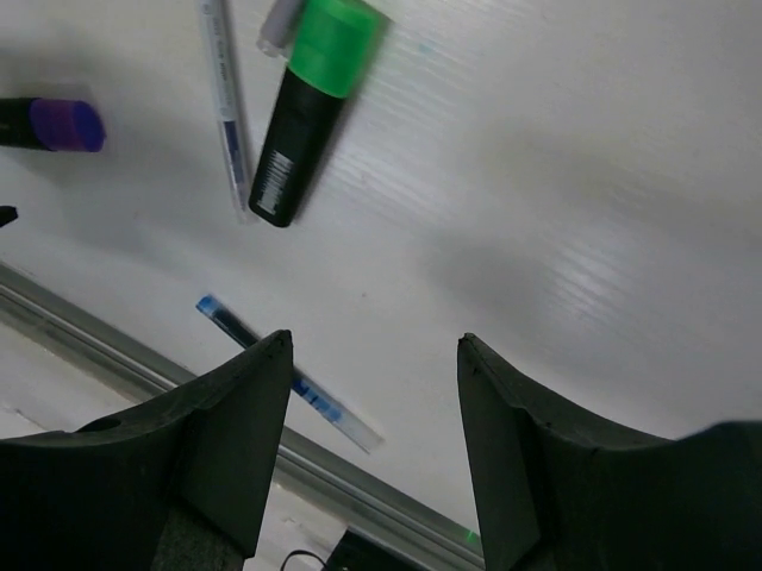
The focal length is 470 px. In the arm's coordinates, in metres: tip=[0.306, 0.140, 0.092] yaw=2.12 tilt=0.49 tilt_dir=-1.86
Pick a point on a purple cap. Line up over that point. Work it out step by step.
Purple cap: pixel (67, 125)
Spot straight below the gripper: (438, 244)
Offset right in the picture: about -0.193 m
Offset up in the picture: about 0.044 m
Picture right, in the arm's axes = (cos(yaw), sin(yaw)) = (cos(2.12), sin(2.12)) = (-0.522, 0.853)
Picture up, in the arm's axes = (-sin(yaw), cos(yaw)) = (-0.853, -0.522)
Move = offset right * picture right + offset up * picture up = -0.193 * (-0.522, 0.853) + 0.044 * (-0.853, -0.522) = (0.063, -0.188) m
Target = tip + move = (0.306, 0.140) + (0.063, -0.188) = (0.369, -0.048) m
Distance to move = sqrt(0.063^2 + (-0.188)^2) = 0.198 m
Lined up already (within 0.02 m)? 0.198 >= 0.02, so no
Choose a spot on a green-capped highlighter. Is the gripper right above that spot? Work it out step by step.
Green-capped highlighter: pixel (337, 32)
Spot straight below the gripper: (438, 244)
Offset right in the picture: about -0.037 m
Offset up in the picture: about 0.086 m
Picture right, in the arm's axes = (cos(yaw), sin(yaw)) = (cos(2.12), sin(2.12)) = (-0.522, 0.853)
Picture up, in the arm's axes = (-sin(yaw), cos(yaw)) = (-0.853, -0.522)
Move = offset right * picture right + offset up * picture up = -0.037 * (-0.522, 0.853) + 0.086 * (-0.853, -0.522) = (-0.054, -0.076) m
Target = tip + move = (0.306, 0.140) + (-0.054, -0.076) = (0.252, 0.064) m
Distance to move = sqrt((-0.054)^2 + (-0.076)^2) = 0.093 m
Lined up (within 0.02 m)? 0.093 >= 0.02, so no
